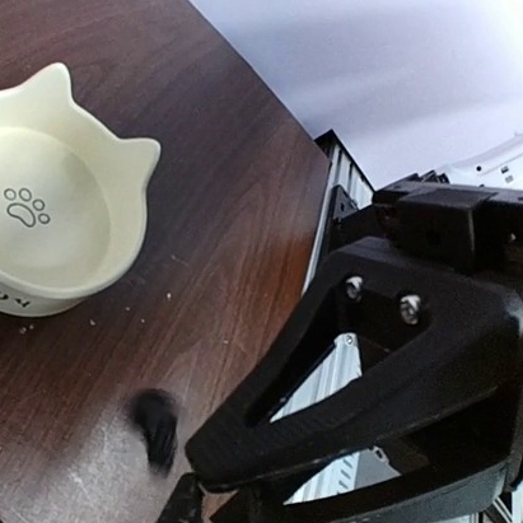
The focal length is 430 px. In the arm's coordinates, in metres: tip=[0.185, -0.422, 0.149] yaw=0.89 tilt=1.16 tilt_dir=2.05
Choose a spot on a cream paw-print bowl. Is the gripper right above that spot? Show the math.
Cream paw-print bowl: pixel (34, 195)
Where the gripper would land: (37, 488)
Offset right in the image: about -0.041 m
Offset up in the image: about 0.155 m
Image right, in the arm's axes = (cos(yaw), sin(yaw)) = (cos(0.89), sin(0.89)) = (0.629, 0.777)
Image up, in the arm's axes = (-sin(yaw), cos(yaw)) = (-0.777, 0.629)
Move = offset right * image right + offset up * image up = -0.041 * (0.629, 0.777) + 0.155 * (-0.777, 0.629) = (-0.146, 0.066) m
Target = tip + move = (0.185, -0.422) + (-0.146, 0.066) = (0.039, -0.356) m
Distance to move = sqrt((-0.146)^2 + 0.066^2) = 0.160 m
Lined up (within 0.02 m)? 0.160 >= 0.02, so no
